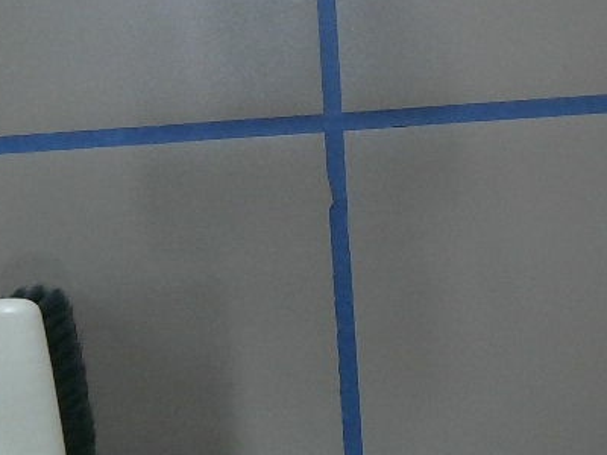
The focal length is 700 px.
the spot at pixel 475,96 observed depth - 0.385 m
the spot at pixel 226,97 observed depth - 0.385 m
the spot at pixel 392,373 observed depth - 0.374 m
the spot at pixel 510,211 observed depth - 0.380 m
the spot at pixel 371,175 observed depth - 0.382 m
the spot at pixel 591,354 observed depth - 0.374 m
